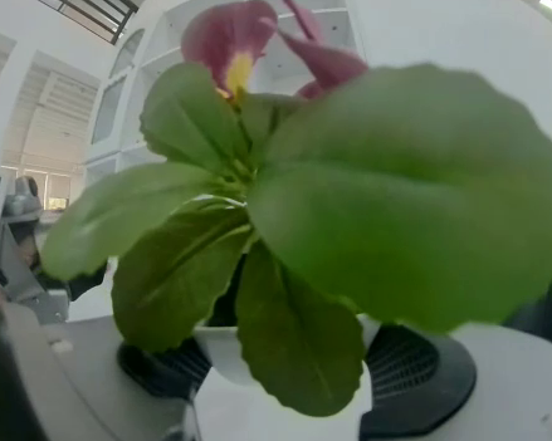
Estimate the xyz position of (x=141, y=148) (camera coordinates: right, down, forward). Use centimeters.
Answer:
(-39.2, -20.0, 46.9)

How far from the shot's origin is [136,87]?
1.547ft

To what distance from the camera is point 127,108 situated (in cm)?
46.3

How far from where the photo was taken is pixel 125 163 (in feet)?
1.62

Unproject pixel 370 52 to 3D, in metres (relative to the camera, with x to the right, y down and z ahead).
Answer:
(0.196, -0.356, 0.287)

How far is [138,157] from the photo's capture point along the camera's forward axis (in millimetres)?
538

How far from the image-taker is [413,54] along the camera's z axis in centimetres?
42.2

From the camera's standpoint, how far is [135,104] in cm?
48.5

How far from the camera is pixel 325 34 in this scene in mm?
373

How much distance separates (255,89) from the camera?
425 millimetres

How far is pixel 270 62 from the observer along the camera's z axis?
498mm
